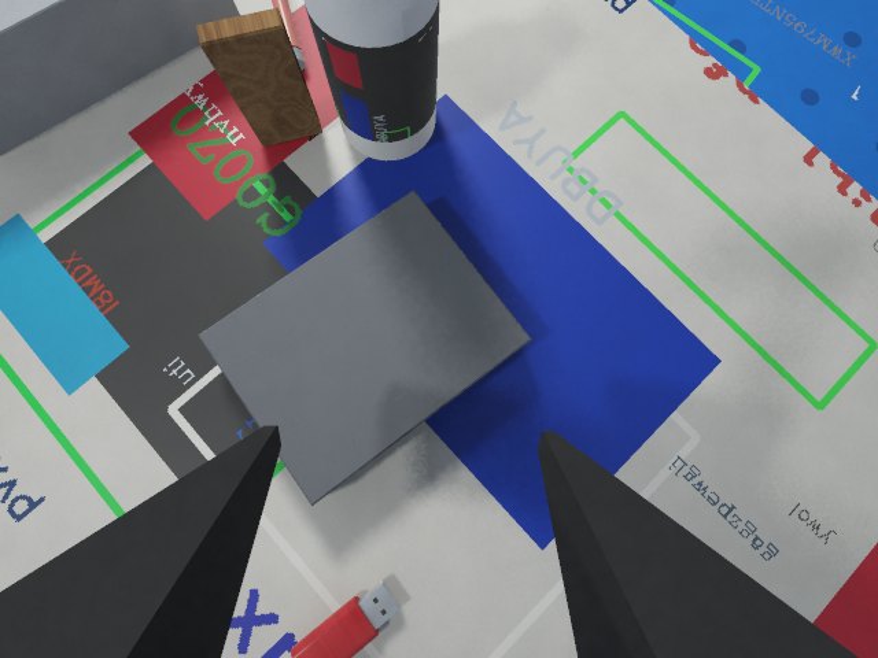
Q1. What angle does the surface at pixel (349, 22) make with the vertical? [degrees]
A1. 1 degree

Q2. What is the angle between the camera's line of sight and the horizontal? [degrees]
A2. 80 degrees

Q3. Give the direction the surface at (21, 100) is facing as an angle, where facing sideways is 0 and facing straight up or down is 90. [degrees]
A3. 0 degrees

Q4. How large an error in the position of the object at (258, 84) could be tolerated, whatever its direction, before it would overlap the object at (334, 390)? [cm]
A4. 5.8 centimetres

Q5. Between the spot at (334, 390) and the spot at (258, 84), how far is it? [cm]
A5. 12.5 centimetres

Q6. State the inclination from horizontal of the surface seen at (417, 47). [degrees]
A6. 90 degrees

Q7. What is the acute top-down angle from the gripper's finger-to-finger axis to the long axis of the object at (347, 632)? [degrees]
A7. 39 degrees

